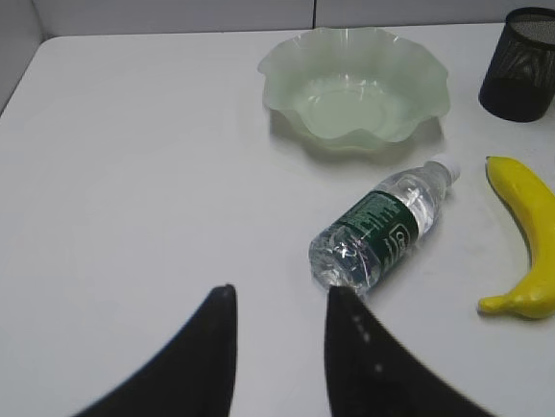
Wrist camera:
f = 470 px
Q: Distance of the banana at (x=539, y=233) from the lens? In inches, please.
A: 16.1 in
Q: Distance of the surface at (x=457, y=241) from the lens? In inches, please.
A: 17.3 in
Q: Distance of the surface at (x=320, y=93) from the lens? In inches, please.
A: 23.0 in
